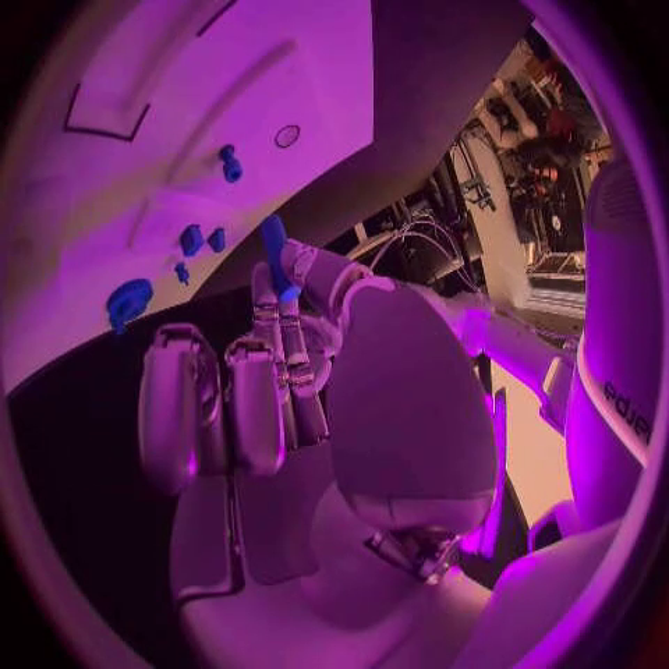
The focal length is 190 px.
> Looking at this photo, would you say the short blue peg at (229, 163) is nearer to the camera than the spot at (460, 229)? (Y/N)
Y
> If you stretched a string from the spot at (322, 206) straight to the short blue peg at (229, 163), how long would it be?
24.8 cm
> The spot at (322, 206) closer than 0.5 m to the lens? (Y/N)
Y
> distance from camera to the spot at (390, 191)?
43.0 cm
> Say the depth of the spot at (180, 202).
11.1 cm
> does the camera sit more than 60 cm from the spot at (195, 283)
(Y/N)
N
